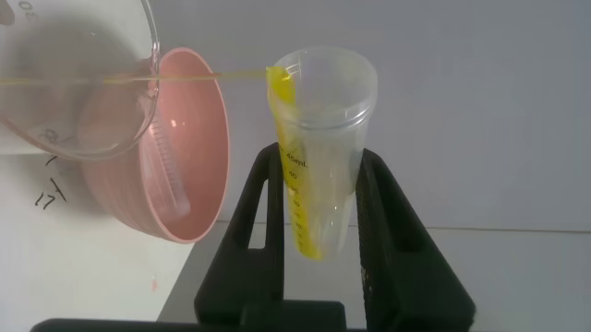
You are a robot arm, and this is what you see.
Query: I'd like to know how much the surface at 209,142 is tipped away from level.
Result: 67 degrees
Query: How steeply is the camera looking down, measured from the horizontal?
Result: 7 degrees
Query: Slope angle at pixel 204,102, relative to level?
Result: 61 degrees
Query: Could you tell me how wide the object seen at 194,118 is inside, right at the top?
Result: 13.5 centimeters
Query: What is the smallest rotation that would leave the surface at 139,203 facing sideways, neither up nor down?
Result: 13 degrees
